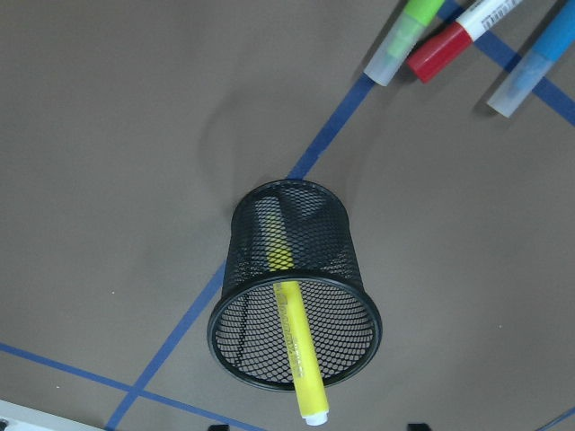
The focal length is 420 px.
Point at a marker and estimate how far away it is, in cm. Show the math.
Pixel: (558, 36)
Edges: (529, 50), (551, 67)
Apparent size = √((551 - 529)² + (67 - 50)²) = 28 px
Real size ≈ 1.5 cm
Depth = focal length × real size / apparent size = 420 × 1.5 / 28 = 22.5 cm
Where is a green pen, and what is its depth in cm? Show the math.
Pixel: (418, 13)
Edges: (391, 29), (414, 44)
Apparent size = √((414 - 391)² + (44 - 29)²) = 27 px
Real size ≈ 1.4 cm
Depth = focal length × real size / apparent size = 420 × 1.4 / 27 = 21.8 cm
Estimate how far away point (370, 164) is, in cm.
26.5
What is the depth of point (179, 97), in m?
0.239
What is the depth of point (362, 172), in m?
0.268
